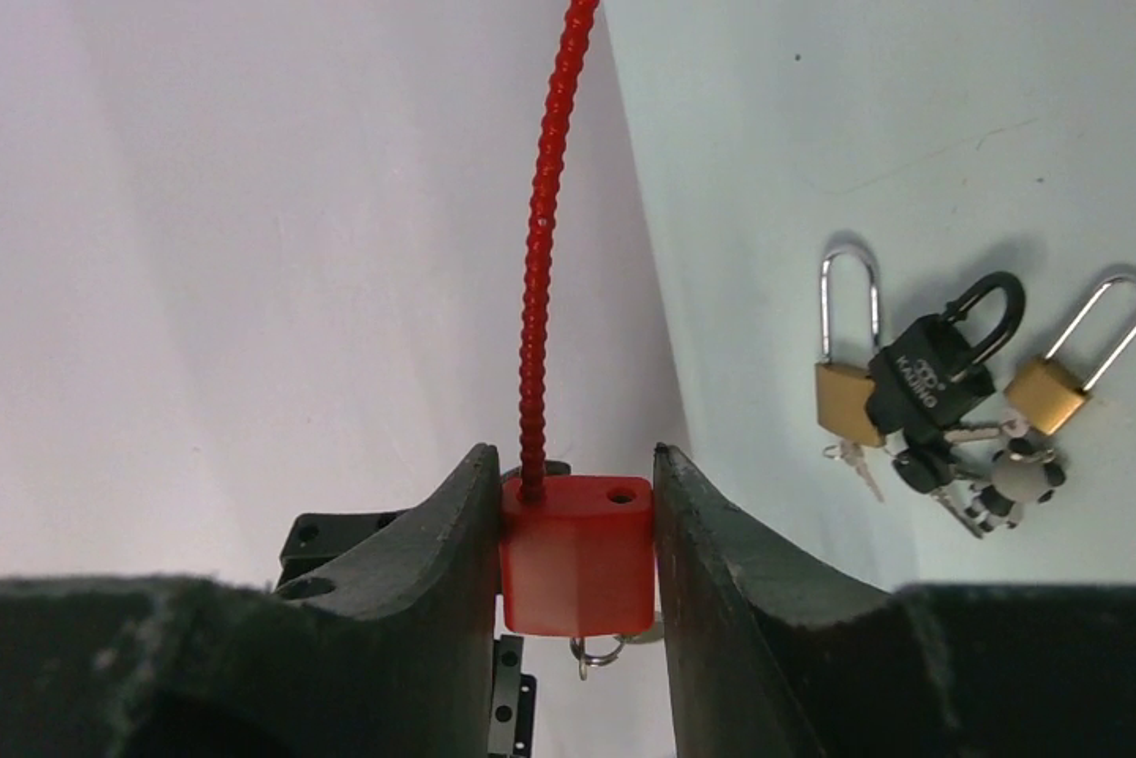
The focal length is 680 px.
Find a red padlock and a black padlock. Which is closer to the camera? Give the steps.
Red padlock: at (576, 545), depth: about 13.8 cm
Black padlock: at (930, 371), depth: about 35.7 cm
Compare the depths: 13.8 < 35.7
Answer: red padlock
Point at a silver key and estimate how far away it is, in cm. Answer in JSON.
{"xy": [846, 450], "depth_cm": 46.9}
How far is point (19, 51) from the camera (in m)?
0.536
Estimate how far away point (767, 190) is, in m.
0.483
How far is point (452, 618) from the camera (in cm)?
8.1
